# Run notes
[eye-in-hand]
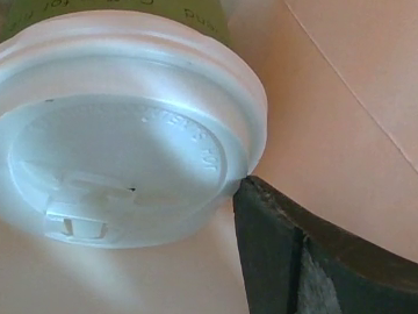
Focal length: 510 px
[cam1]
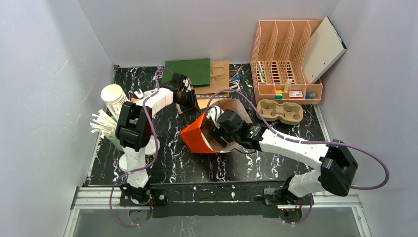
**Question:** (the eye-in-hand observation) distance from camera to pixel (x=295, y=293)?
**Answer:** 0.101 m

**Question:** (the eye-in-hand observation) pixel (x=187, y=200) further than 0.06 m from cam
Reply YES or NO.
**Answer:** YES

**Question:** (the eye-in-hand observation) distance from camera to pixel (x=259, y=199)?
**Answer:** 0.126 m

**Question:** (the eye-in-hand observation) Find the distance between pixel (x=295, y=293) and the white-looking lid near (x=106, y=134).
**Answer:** 0.056 m

